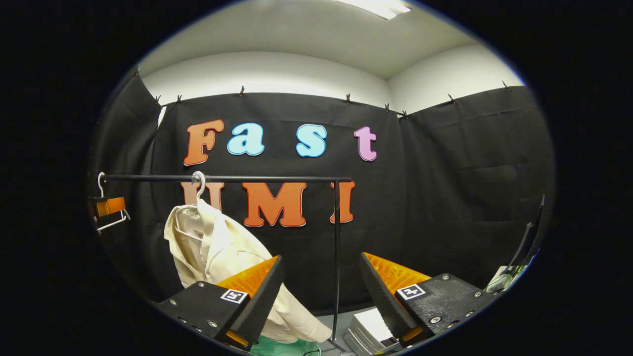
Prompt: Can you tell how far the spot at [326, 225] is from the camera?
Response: 103.1 cm

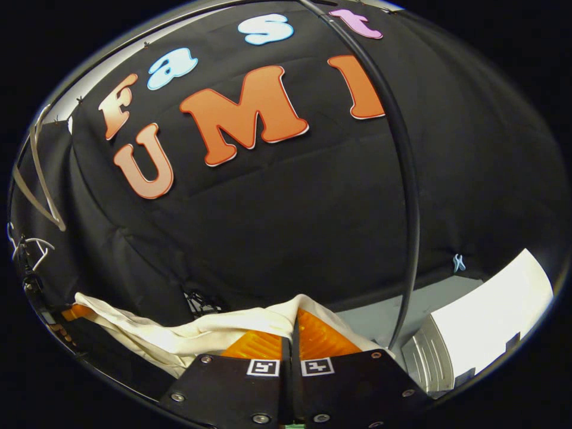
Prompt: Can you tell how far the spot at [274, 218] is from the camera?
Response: 77.1 cm

